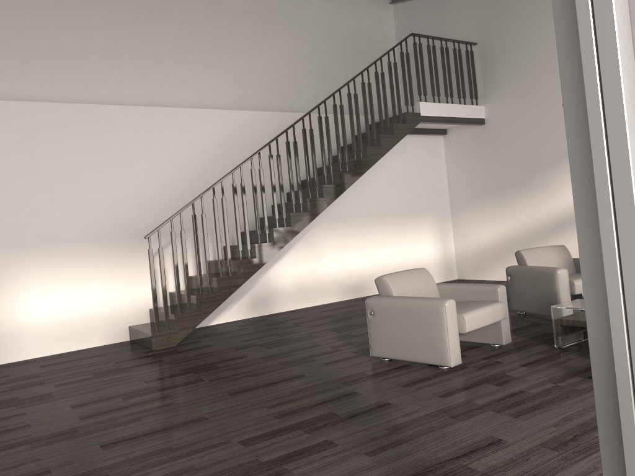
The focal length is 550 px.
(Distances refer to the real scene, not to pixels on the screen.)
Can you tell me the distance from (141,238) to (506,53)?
639 centimetres

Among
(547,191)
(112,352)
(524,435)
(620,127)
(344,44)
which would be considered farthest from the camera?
(344,44)

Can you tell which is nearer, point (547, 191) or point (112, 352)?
point (112, 352)

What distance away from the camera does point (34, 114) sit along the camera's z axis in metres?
6.52

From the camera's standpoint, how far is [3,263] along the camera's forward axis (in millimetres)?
6240

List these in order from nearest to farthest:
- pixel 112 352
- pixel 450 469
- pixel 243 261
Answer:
1. pixel 450 469
2. pixel 112 352
3. pixel 243 261

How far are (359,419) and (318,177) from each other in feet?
16.6

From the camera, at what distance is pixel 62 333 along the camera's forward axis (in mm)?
6516

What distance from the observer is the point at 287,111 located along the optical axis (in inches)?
378

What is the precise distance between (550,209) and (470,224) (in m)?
1.63

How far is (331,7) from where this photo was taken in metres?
10.3

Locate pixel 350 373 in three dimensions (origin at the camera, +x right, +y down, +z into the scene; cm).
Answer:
(26, 125, 438)

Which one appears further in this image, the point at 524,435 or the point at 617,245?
the point at 524,435

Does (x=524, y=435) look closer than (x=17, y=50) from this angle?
Yes

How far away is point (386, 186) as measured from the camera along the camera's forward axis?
370 inches

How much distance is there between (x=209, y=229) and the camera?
762 centimetres

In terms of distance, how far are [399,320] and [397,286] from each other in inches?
15.4

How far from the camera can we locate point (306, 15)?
997 centimetres

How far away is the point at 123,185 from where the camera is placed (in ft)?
23.0

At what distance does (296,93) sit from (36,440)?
734 centimetres

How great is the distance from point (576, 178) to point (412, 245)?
854 centimetres

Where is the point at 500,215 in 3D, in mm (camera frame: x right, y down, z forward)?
(3092, -23, 9271)

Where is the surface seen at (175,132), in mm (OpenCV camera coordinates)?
(-1928, -1144, 7443)
